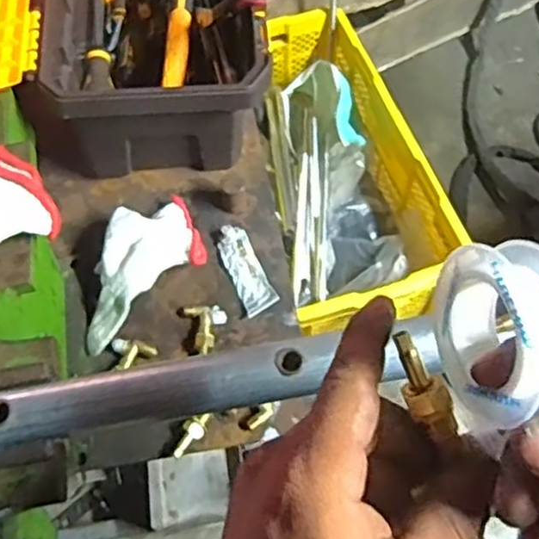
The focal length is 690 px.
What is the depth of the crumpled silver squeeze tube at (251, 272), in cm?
67.3
